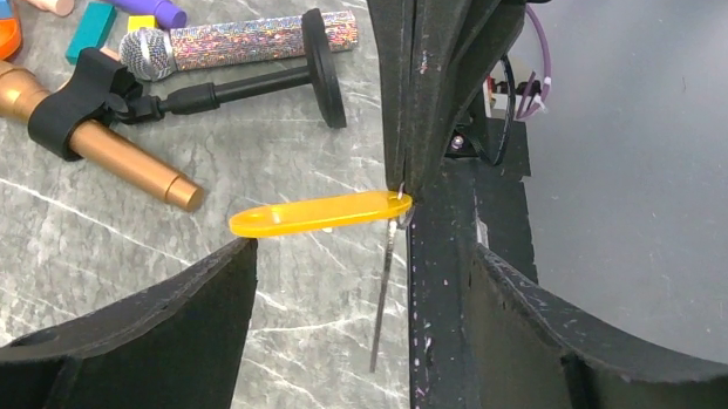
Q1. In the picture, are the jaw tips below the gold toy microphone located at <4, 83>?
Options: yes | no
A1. yes

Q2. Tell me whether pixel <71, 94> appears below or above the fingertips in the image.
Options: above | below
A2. above

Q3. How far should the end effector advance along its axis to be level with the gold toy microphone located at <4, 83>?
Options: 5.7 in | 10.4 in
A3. 10.4 in

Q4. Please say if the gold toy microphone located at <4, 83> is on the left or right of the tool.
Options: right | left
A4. left

